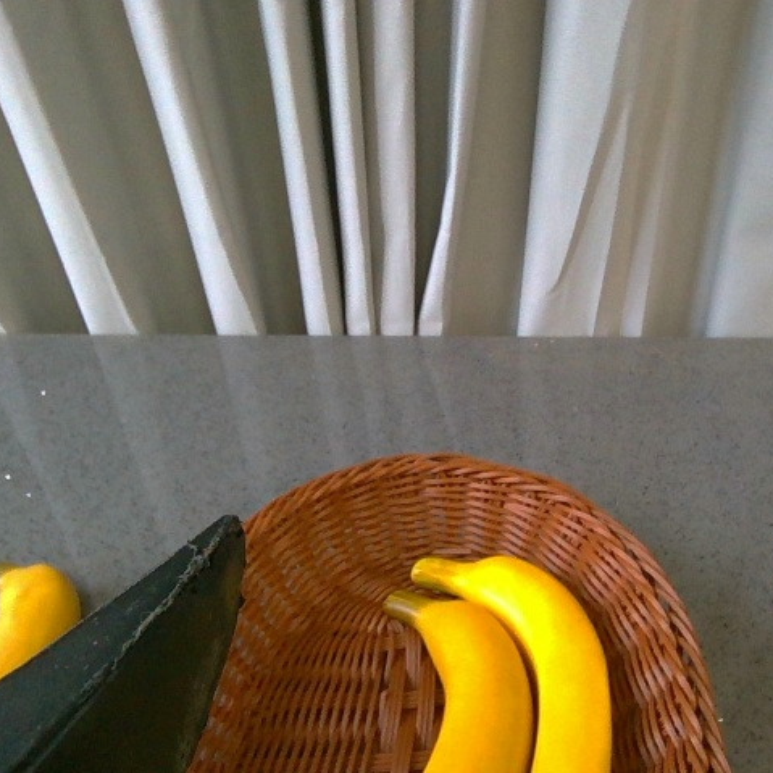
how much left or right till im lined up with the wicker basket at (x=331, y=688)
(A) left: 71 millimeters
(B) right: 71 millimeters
A
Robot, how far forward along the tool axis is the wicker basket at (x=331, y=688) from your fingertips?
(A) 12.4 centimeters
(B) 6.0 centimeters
A
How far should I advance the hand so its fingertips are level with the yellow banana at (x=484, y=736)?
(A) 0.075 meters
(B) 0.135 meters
A
